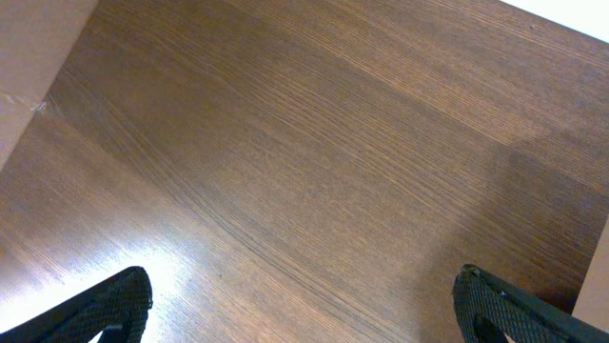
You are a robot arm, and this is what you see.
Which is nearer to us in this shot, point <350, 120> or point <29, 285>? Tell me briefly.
The nearer one is point <350, 120>.
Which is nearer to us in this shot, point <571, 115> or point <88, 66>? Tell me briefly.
The nearer one is point <571, 115>.
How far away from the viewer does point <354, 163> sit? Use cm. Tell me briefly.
Roughly 38.1 centimeters from the viewpoint.
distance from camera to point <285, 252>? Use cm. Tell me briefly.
That's 38.7 centimeters.
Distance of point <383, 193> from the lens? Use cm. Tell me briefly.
Estimated at 37.0 centimeters.
